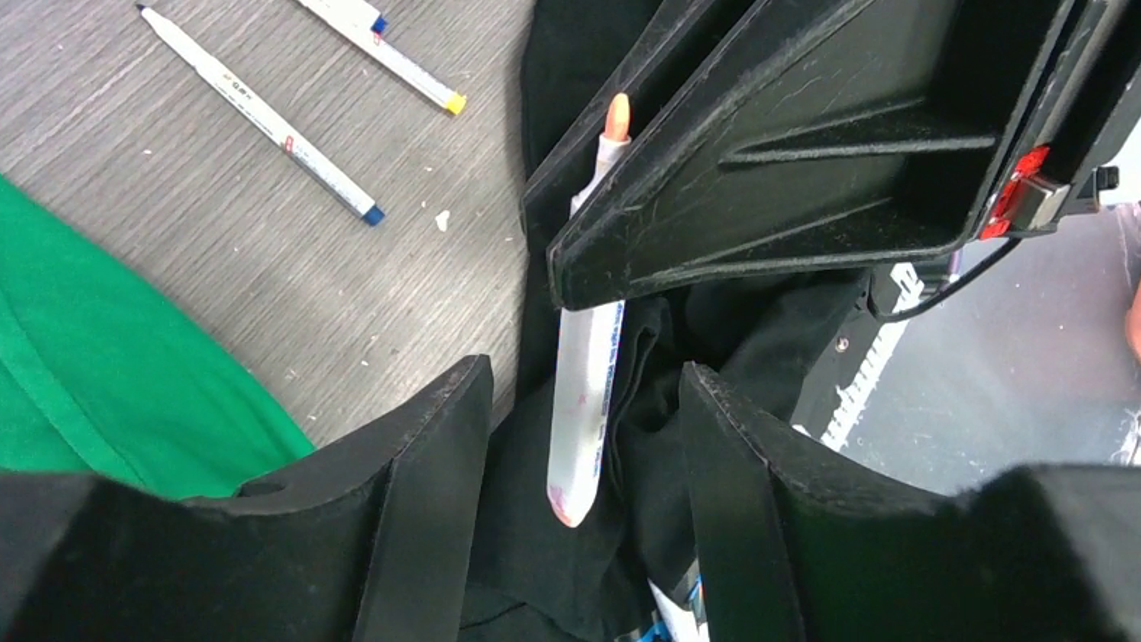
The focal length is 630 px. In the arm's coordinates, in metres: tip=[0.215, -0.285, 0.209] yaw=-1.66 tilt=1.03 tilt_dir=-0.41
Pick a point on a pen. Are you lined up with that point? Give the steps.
Pen: pixel (215, 74)
Going straight down, the gripper lands at: (581, 374)
Offset right in the image ≈ -0.092 m
Offset up in the image ≈ 0.126 m
Image right, in the arm's axes = (cos(yaw), sin(yaw)) = (cos(-1.66), sin(-1.66)) = (-0.089, -0.996)
Image up, in the arm's axes = (-sin(yaw), cos(yaw)) = (0.996, -0.089)
Move = offset right × image right + offset up × image up = -0.092 × (-0.089, -0.996) + 0.126 × (0.996, -0.089) = (0.134, 0.080) m
Target = tip + move = (0.215, -0.285) + (0.134, 0.080) = (0.349, -0.205) m
Distance to move = √(0.134² + 0.080²) = 0.156 m
Lined up (within 0.02 m)? 0.156 ≥ 0.02, so no
